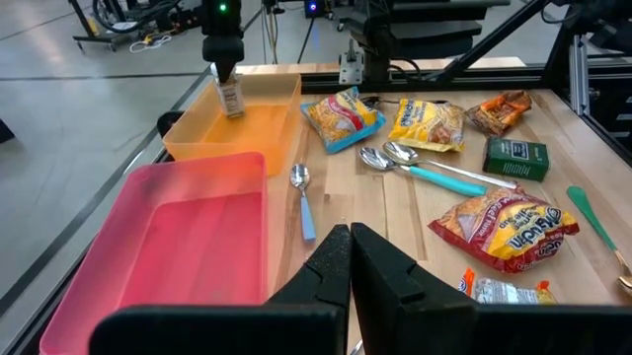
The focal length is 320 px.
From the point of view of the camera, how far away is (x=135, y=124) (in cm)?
259.3

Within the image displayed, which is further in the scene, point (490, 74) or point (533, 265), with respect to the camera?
point (490, 74)

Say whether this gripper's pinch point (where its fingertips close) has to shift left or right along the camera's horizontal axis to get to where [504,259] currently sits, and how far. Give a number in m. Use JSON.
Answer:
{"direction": "right", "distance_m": 0.184}

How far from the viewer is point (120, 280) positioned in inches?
14.88

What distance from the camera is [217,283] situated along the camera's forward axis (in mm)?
373

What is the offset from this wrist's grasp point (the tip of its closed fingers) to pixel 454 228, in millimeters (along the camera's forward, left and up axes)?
(276, -154, -39)

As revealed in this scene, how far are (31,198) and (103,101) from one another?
131.6 cm

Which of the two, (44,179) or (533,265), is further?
(44,179)

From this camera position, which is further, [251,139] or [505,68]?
[505,68]

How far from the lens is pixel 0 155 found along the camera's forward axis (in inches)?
94.28

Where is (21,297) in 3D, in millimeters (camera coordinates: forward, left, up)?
(1470, 1379, -543)

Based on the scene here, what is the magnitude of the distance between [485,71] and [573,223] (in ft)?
1.536

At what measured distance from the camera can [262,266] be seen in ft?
1.153

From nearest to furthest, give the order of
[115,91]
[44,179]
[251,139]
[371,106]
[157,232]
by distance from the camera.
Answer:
[157,232], [251,139], [371,106], [44,179], [115,91]

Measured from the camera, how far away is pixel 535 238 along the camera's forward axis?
33.7 cm

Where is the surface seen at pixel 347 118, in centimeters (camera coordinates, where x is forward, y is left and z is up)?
(54.9, -4.9, 10.6)

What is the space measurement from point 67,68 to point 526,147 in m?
4.718

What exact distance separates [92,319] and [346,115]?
1.454 ft

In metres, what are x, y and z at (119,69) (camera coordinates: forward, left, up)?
(3.535, 2.217, 1.239)

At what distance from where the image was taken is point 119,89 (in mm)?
3148

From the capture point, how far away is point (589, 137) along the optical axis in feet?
1.732

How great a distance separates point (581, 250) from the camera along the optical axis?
0.368 m

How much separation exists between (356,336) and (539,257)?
0.688 ft

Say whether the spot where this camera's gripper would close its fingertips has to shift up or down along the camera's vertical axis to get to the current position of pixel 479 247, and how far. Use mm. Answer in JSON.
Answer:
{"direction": "down", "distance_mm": 55}

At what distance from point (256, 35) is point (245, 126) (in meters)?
3.662

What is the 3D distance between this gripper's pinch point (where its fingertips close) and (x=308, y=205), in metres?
0.351

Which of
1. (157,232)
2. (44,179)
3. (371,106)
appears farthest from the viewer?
(44,179)
